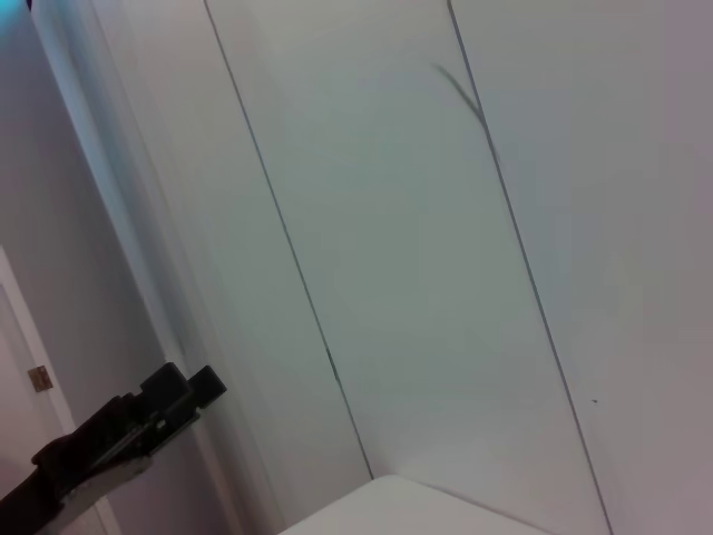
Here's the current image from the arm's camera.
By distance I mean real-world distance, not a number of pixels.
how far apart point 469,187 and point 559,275 It's about 9.3 cm.
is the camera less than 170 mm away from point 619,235 No.
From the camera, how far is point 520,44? 42.2 cm from the camera.
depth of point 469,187 Estimated at 49.3 cm.
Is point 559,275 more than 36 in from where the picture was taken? No.
